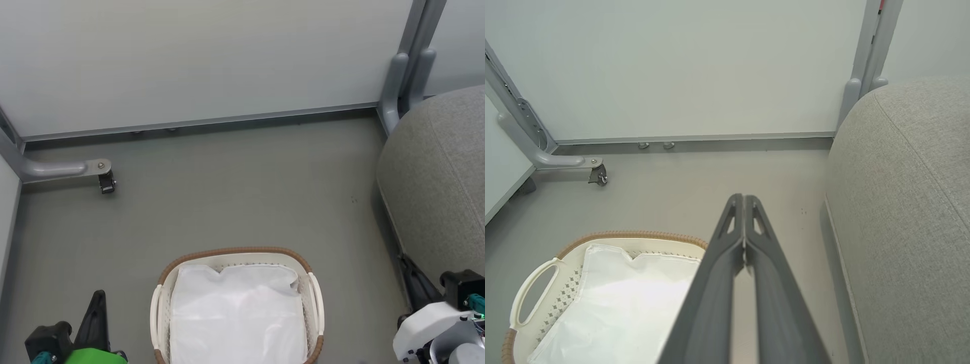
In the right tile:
**In terms of distance to the camera, which is greater: the basket located at x=624, y=236 or the surface at x=939, y=119?**
The basket located at x=624, y=236

**How distant is the seat located at x=937, y=212 from the basket located at x=624, y=236, in m?**
Roughly 0.452 meters

**Is the surface at x=624, y=281 further away from the camera than the seat located at x=937, y=212? Answer yes or no.**
Yes

**How far apart, point to point, are the surface at x=688, y=75 and the surface at x=494, y=171, in m?**
Roughly 0.559 meters

**From where this photo was taken, how far away is the surface at x=818, y=177, in m?**
Roughly 0.704 meters

**Tell me by how much the surface at x=688, y=75 is farther from the camera than the surface at x=766, y=30. Answer in m.**
Roughly 0.091 meters

**Distance between the surface at x=939, y=119 and the surface at x=766, y=30 please
Answer in m.**
Roughly 0.428 meters

